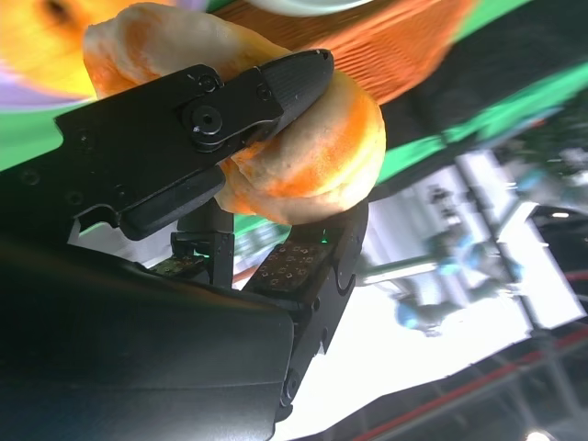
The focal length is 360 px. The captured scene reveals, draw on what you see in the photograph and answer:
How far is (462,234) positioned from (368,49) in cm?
119.6

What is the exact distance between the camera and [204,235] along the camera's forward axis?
13.1 centimetres

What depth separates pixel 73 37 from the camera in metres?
0.242

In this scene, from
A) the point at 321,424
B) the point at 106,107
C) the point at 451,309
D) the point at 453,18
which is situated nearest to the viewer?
the point at 106,107

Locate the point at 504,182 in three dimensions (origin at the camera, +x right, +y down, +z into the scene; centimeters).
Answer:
(107.6, -19.3, 183.8)

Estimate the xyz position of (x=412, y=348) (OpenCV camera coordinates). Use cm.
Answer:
(61.5, 69.0, 190.2)

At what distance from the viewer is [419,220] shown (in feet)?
5.523

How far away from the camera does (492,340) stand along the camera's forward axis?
6.053 feet

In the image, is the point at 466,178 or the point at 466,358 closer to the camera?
the point at 466,178

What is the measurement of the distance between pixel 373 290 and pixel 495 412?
2270mm

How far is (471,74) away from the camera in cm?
81.6

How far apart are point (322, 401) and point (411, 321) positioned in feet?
2.444

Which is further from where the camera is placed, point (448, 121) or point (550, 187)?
point (550, 187)

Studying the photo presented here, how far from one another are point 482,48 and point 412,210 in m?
0.951

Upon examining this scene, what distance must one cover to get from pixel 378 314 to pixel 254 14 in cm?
186.7

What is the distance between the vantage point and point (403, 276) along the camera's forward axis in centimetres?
143.5

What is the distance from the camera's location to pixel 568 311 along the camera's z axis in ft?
5.749

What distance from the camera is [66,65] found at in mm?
260

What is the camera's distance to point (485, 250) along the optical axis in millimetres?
1571

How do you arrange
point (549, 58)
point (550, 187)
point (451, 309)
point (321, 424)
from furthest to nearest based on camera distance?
point (321, 424) > point (451, 309) > point (550, 187) > point (549, 58)

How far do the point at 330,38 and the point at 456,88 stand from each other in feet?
2.259

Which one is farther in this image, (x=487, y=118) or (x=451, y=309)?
(x=451, y=309)

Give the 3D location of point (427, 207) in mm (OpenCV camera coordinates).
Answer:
(580, -55, 1585)
